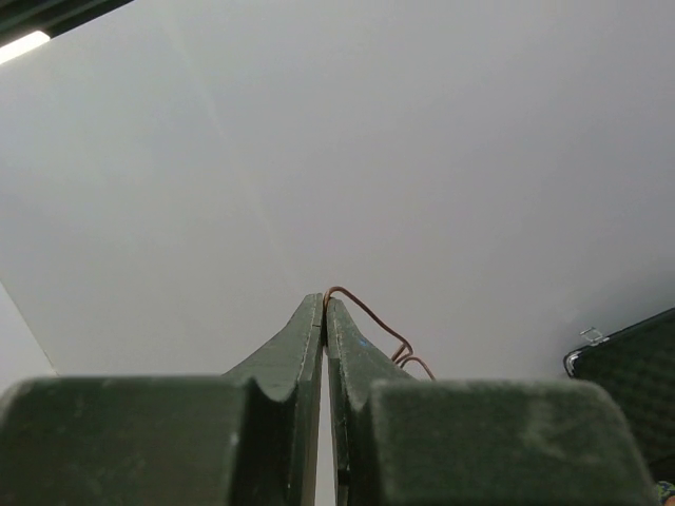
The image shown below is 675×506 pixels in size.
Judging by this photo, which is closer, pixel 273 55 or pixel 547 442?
pixel 547 442

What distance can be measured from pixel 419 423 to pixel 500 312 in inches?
26.72

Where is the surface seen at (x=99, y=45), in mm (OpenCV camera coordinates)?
(-314, -289, 560)

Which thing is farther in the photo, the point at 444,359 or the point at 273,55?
the point at 444,359

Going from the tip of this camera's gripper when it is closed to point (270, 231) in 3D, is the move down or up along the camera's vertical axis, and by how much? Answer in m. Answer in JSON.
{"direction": "up", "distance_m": 0.056}

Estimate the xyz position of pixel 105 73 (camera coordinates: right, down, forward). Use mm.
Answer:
(-309, -254, 567)

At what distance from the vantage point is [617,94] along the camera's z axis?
1.998 feet

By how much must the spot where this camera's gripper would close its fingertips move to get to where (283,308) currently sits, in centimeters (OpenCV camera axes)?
(-6.9, 6.1, 48.7)

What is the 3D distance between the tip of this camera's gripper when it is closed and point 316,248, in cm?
47.6

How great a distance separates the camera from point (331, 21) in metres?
0.575

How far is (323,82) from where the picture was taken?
588 mm

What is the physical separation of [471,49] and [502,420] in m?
0.668

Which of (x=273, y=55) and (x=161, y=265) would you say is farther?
(x=161, y=265)

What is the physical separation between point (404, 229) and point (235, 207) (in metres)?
0.254

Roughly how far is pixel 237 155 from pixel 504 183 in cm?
40.0

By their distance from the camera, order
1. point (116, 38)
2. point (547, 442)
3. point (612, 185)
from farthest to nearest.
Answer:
1. point (612, 185)
2. point (116, 38)
3. point (547, 442)

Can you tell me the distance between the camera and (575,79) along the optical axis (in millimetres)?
603

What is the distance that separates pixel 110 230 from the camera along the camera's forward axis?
60.3 centimetres

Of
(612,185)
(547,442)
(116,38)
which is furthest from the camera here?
(612,185)

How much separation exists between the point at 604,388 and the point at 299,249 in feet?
1.691

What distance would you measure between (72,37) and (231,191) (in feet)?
0.966

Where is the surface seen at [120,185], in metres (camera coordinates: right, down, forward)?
(-0.301, -0.104, 0.594)

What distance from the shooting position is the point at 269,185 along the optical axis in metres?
0.606

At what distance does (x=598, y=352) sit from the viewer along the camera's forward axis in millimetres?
628

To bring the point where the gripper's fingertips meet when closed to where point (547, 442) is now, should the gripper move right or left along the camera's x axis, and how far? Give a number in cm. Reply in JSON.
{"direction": "right", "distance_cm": 1.8}

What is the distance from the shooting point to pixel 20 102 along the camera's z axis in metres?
0.568

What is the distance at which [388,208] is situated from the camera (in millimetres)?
620
